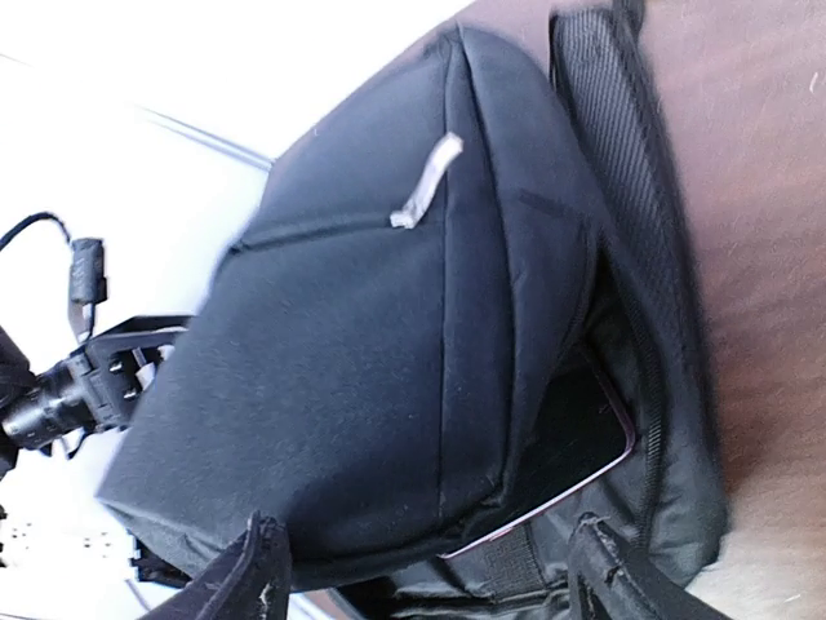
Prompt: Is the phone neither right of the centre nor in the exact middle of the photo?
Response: no

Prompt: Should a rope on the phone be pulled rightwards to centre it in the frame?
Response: no

